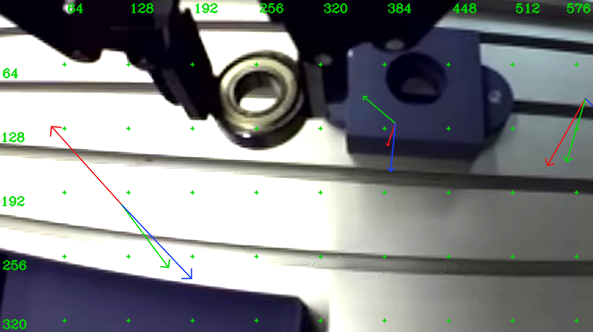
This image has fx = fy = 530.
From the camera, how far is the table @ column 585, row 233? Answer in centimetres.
26.7
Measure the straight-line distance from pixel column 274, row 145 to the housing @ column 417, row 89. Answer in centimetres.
15.4
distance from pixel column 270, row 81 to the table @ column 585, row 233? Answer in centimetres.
20.4
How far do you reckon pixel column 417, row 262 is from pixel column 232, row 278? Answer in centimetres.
10.1
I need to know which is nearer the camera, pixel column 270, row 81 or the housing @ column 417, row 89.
pixel column 270, row 81
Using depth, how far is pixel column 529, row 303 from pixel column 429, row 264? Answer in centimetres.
5.9
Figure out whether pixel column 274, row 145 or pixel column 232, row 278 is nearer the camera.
pixel column 274, row 145
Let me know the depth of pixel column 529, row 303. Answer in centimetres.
25.8
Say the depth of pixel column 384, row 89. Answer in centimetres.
28.8
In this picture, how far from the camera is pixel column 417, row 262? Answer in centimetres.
27.9
